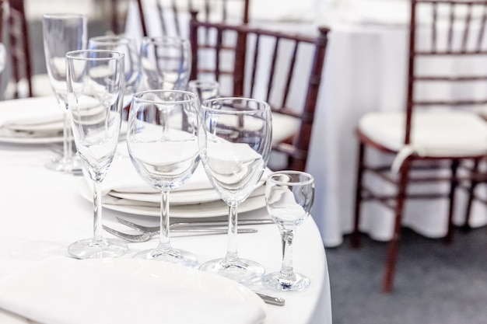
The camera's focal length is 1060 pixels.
measured depth of the stacked white plate at (179,200): 1.26 metres.
depth reading for the white dinner plate at (180,208): 1.27 metres.
measured distance the small liqueur glass at (289,218) to the stacked white plate at (179,200): 0.19 metres.
distance camera to the wine glass at (96,132): 1.16 metres.
depth to the small liqueur glass at (289,218): 1.11 metres.
